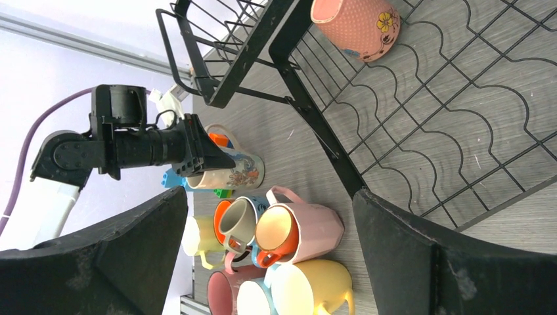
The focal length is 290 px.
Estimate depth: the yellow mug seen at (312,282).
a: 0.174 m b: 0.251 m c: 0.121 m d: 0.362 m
d
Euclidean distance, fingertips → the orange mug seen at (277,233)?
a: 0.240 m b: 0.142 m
a
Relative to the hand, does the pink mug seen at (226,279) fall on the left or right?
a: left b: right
a
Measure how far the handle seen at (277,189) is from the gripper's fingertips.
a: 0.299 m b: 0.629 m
a
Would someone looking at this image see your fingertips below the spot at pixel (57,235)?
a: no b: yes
a
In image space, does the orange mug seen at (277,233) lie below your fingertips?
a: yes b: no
a
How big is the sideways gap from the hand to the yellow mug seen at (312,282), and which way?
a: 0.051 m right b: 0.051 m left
a
